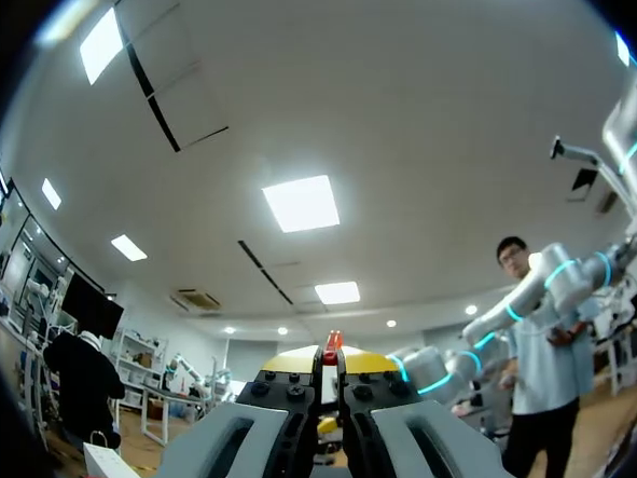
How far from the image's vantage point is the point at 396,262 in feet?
9.244

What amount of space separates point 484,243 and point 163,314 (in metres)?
6.199

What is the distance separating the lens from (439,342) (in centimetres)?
436.2

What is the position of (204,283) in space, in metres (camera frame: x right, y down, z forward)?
(-1.881, 0.699, 3.367)

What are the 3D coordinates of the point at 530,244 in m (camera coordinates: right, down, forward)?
(3.327, 0.034, 2.436)

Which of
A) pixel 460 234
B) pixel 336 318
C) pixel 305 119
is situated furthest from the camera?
pixel 336 318

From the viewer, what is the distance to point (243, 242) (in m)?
2.564

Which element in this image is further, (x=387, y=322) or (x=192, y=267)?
(x=387, y=322)

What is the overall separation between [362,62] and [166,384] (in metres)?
5.931

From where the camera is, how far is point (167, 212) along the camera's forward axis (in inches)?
86.22

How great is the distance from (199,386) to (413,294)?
345.2 centimetres

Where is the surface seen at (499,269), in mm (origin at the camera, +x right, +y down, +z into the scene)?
(3032, 476, 2936)

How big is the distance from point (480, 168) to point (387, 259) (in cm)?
157.7

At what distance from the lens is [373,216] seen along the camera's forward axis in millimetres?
2230

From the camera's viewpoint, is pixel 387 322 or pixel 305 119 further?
pixel 387 322

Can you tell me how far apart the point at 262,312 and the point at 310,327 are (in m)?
1.065

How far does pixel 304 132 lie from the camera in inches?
62.23

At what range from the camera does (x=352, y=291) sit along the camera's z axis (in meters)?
3.368

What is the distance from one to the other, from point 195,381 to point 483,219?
393.5 centimetres

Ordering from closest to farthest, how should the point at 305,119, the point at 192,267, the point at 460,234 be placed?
1. the point at 305,119
2. the point at 460,234
3. the point at 192,267

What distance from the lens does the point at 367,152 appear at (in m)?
1.691

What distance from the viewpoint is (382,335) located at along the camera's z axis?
484.1cm

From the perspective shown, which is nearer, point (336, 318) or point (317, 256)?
point (317, 256)
